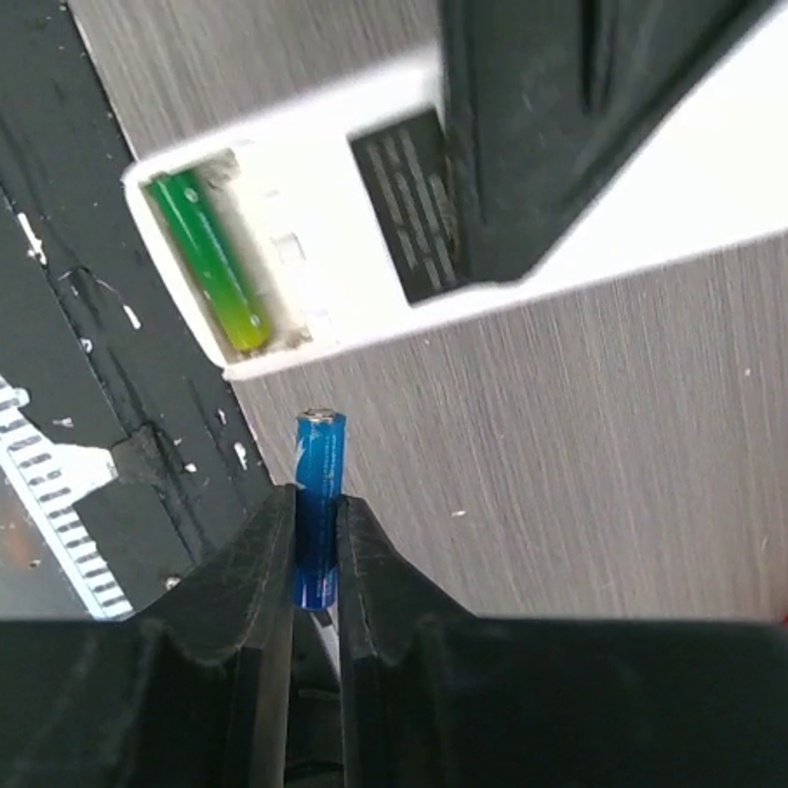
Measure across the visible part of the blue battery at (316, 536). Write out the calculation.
Actual span ~ 4.2 cm
Endpoints: (313, 611), (322, 411)
Apparent span = sqrt((322 - 313)**2 + (611 - 411)**2) = 200 px
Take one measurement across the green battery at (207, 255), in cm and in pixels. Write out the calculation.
Actual span ~ 4.3 cm
Endpoints: (167, 174), (256, 351)
Apparent span = sqrt((256 - 167)**2 + (351 - 174)**2) = 198 px
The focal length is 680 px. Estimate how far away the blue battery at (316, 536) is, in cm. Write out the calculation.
Distance = focal length * actual span / apparent span = 680 * 4.2 / 200 = 14.3 cm
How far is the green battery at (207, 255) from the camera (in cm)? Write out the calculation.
Distance = focal length * actual span / apparent span = 680 * 4.3 / 198 = 14.8 cm
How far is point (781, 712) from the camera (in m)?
0.031
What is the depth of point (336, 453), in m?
0.144
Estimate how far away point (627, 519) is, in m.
0.434
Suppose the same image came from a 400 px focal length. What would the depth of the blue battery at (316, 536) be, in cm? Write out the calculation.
Distance = focal length * actual span / apparent span = 400 * 4.2 / 200 = 8.4 cm
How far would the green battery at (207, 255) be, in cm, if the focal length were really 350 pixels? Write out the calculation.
Distance = focal length * actual span / apparent span = 350 * 4.3 / 198 = 7.6 cm
